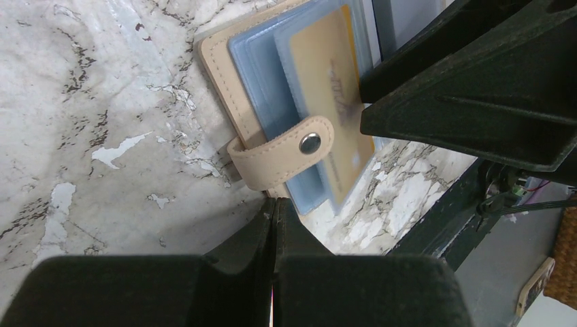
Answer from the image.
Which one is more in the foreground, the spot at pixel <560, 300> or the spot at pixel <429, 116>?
the spot at pixel <429, 116>
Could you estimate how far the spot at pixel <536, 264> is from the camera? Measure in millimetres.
approx. 604 mm
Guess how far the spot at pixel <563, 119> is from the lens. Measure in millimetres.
approx. 108 mm
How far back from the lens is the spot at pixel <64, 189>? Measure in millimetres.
approx. 100 mm
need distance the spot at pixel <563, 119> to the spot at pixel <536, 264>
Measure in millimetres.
approx. 677 mm
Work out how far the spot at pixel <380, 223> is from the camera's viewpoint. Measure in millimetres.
approx. 224 mm
